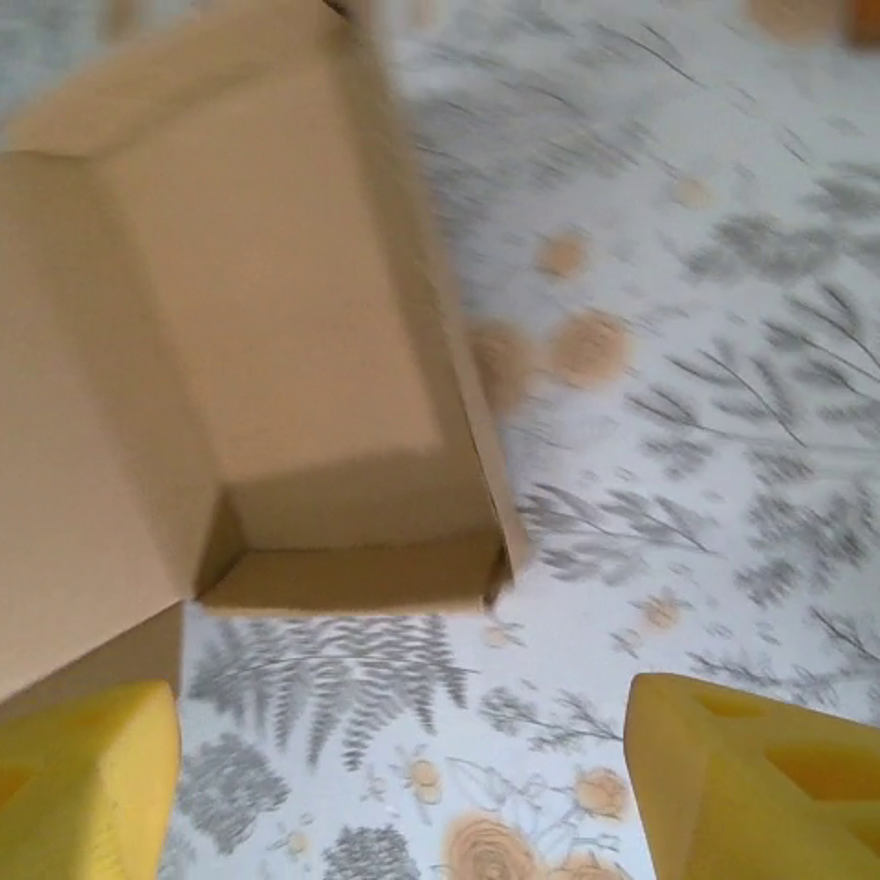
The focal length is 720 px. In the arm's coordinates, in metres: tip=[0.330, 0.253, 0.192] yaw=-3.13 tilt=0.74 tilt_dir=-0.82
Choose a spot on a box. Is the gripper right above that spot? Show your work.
Box: pixel (134, 365)
Spot straight below the gripper: (675, 575)
Offset right in the image ≈ -0.201 m
Offset up in the image ≈ 0.087 m
Image right, in the arm's axes = (cos(yaw), sin(yaw)) = (cos(-3.13), sin(-3.13)) = (-1.000, -0.012)
Image up, in the arm's axes = (-sin(yaw), cos(yaw)) = (0.012, -1.000)
Move = offset right · image right + offset up · image up = -0.201 · (-1.000, -0.012) + 0.087 · (0.012, -1.000) = (0.202, -0.085) m
New position = tip + move = (0.330, 0.253) + (0.202, -0.085) = (0.532, 0.168) m
Length of the move = √(0.202² + (-0.085)²) = 0.219 m
Lined up (within 0.02 m)? 0.219 ≥ 0.02, so no
